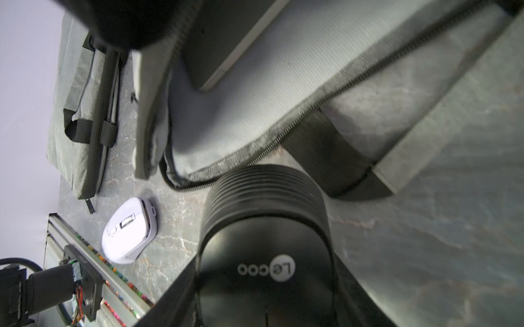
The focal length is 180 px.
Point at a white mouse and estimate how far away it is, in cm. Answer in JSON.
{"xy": [128, 231], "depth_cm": 21.9}
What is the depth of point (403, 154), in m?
0.11
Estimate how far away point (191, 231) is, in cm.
20.2
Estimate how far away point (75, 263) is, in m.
0.35
